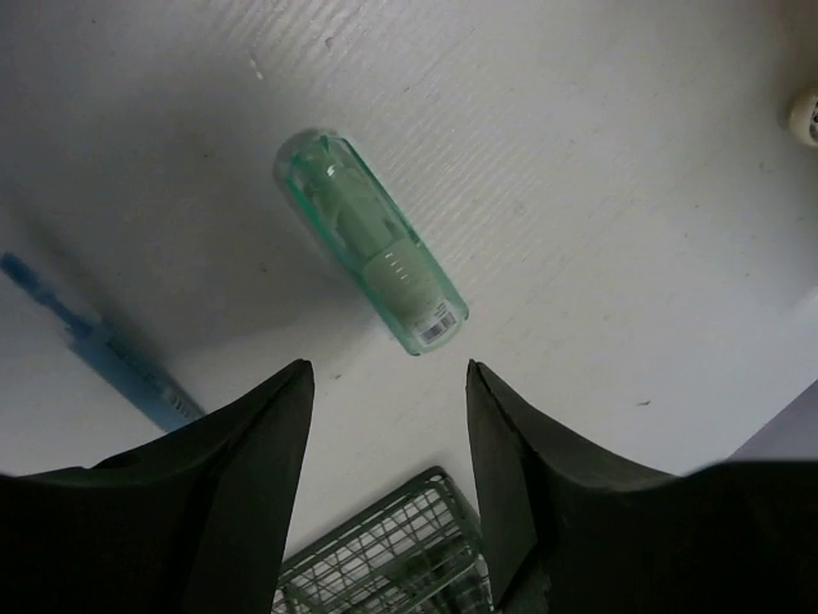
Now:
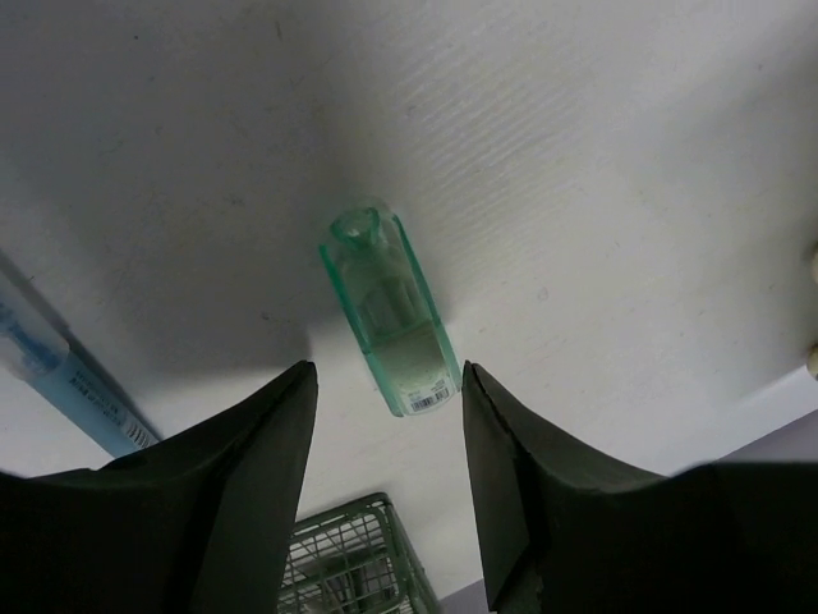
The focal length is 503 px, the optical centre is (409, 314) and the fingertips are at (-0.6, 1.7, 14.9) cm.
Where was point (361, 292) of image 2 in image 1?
[332, 215]
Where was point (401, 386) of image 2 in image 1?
[405, 315]
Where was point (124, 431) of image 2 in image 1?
[165, 398]
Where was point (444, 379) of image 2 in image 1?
[444, 303]
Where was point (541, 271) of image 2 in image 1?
[507, 183]
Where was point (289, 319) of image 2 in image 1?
[287, 265]
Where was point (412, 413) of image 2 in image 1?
[426, 348]
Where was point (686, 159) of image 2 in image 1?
[605, 39]
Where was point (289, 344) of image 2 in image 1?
[295, 296]
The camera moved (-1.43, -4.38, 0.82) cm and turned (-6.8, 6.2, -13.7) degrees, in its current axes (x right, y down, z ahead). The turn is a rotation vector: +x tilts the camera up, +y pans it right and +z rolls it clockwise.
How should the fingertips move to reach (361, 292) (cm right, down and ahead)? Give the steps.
Same point in image 1: (332, 215)
Lens distortion: small
Without the rotation = (332, 215) rotated by (6.8, -6.2, 13.7) degrees = (307, 126)
Shift in y = 126 - 292 = -166 px
Pixels from centre = 126 - 314 = -188 px
Depth = (focal length * move down - pixels from centre * move ahead) / shift = (503 * (-4.38) - (-188) * 0.82) / (-166) = (-2203.14 - (-154.16)) / (-166) = -2048.98 / (-166) = 12.3 cm
Right of the camera = (x - centre x) * depth / focal length = (361 - 409) * 12.3 / 503 = -1.2 cm
Down from the camera = (y - centre y) * depth / focal length = (292 - 314) * 12.3 / 503 = -0.5 cm
Offset = (right, down, depth) - fingertips = (-1.2, -0.5, 12.3) - (-0.6, 1.7, 14.9) = (-0.6, -2.2, -2.6) cm
Between the fingers? no
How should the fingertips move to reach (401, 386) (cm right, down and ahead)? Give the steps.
Same point in image 1: (405, 315)
Lens distortion: small
Without the rotation = (405, 315) rotated by (6.8, -6.2, 13.7) degrees = (358, 248)
Shift in y = 248 - 386 = -138 px
Pixels from centre = 248 - 314 = -66 px
Depth = (focal length * move down - pixels from centre * move ahead) / shift = (503 * (-4.38) - (-66) * 0.82) / (-138) = (-2203.14 - (-54.12)) / (-138) = -2149.02 / (-138) = 15.6 cm
Right of the camera = (x - centre x) * depth / focal length = (401 - 409) * 15.6 / 503 = -0.2 cm
Down from the camera = (y - centre y) * depth / focal length = (386 - 314) * 15.6 / 503 = 2.2 cm
Offset = (right, down, depth) - fingertips = (-0.2, 2.2, 15.6) - (-0.6, 1.7, 14.9) = (0.4, 0.5, 0.7) cm
Between the fingers? yes
